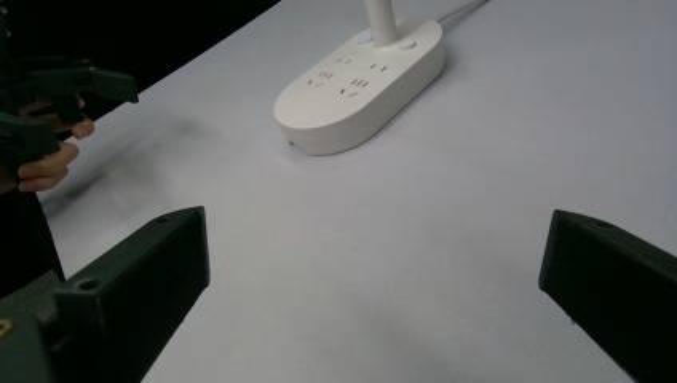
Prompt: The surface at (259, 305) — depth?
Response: 21.2 centimeters.

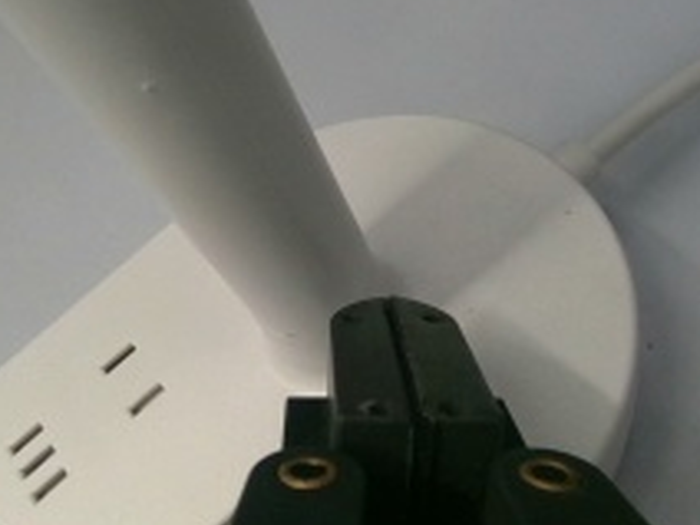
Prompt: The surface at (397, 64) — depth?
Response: 20.7 centimeters.

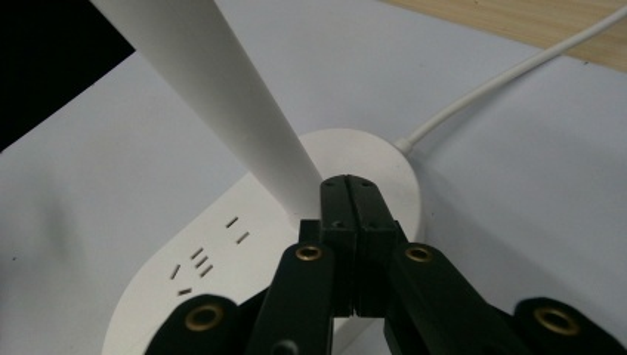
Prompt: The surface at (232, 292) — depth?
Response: 15.0 centimeters.

